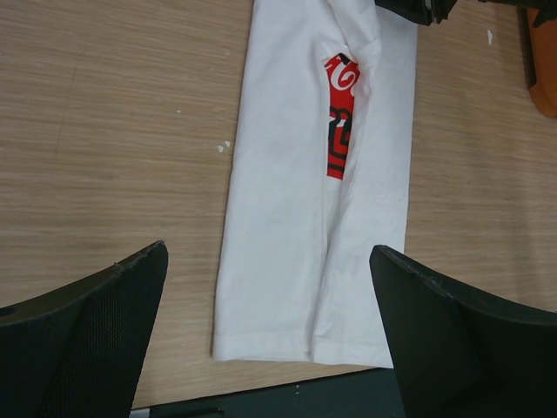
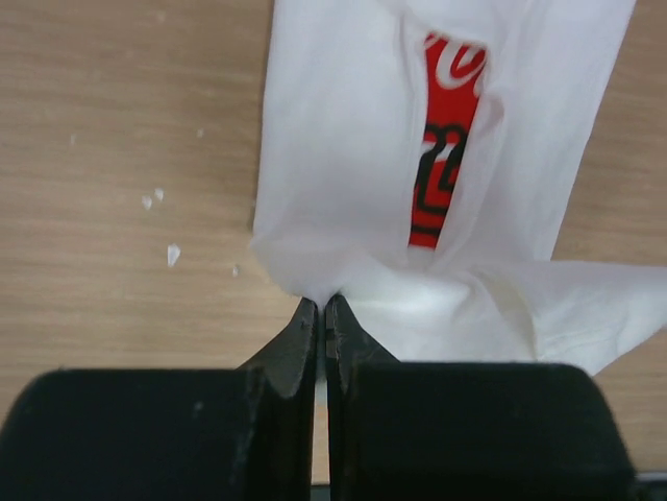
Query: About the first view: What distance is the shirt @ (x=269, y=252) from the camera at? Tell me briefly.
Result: About 38.3cm.
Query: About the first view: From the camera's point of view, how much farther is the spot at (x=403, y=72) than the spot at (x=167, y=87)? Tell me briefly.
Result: 12.5cm farther.
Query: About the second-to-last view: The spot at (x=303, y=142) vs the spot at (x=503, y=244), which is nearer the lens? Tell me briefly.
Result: The spot at (x=303, y=142), by the look of it.
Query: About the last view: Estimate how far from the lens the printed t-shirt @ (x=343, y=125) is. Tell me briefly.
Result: Roughly 28.8cm.
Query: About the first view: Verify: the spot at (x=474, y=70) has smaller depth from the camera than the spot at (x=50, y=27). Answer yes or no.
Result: No
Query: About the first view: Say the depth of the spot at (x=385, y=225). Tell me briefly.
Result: Close to 44.5cm.
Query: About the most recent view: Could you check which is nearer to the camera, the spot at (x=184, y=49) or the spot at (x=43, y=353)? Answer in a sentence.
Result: That's the spot at (x=184, y=49).
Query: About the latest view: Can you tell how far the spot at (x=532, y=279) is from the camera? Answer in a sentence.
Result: I'd estimate 19.0cm.
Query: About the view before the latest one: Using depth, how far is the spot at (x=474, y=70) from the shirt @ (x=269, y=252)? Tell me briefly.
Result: Around 46.6cm.
